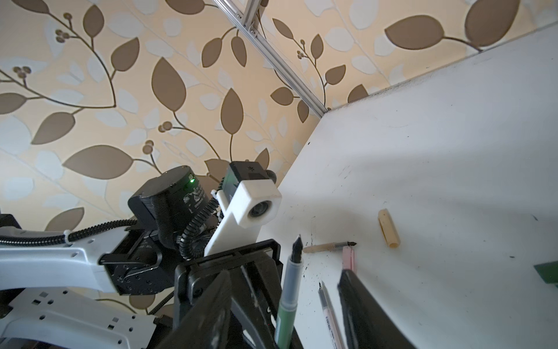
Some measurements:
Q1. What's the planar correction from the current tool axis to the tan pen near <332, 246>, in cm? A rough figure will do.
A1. It's 9 centimeters right and 18 centimeters down.

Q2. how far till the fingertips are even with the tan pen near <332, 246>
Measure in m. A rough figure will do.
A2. Approximately 0.19 meters.

